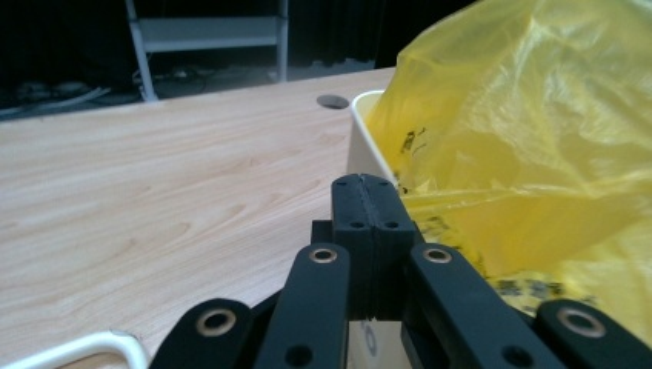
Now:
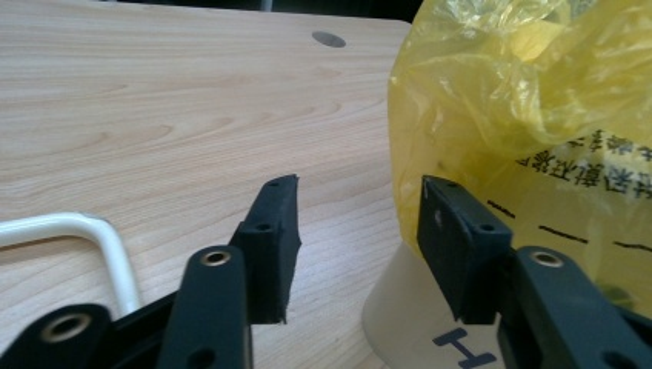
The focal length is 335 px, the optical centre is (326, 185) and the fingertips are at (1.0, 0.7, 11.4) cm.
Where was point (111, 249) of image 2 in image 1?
[136, 366]
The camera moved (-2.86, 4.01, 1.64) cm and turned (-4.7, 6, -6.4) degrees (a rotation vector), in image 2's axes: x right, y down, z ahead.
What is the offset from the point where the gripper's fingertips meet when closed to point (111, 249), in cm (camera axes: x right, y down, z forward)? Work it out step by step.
Match in image 1: (136, 366)
Lens distortion: small
With the camera's turn undone = (136, 366) rotated by (4.7, -6, 6.4) degrees = (77, 319)
Disparity in y = 319 − 249 = 70 px
Pixels from centre = 319 − 185 = 134 px
Depth = (focal length × move down − pixels from centre × move ahead) ÷ disparity = (335 × 4.01 − 134 × 1.64) ÷ 70 = (1343.35 − 219.76) ÷ 70 = 1123.59 ÷ 70 = 16.1 cm
Right of the camera = (x − centre x) × depth ÷ focal length = (111 − 326) × 16.1 ÷ 335 = -10.3 cm
Down from the camera = (y − centre y) × depth ÷ focal length = (249 − 185) × 16.1 ÷ 335 = 3.1 cm
From the fingertips = (right, down, depth) − fingertips = (-10.3, 3.1, 16.1) − (1.0, 0.7, 11.4) = (-11.3, 2.4, 4.7) cm
Between the fingers? no
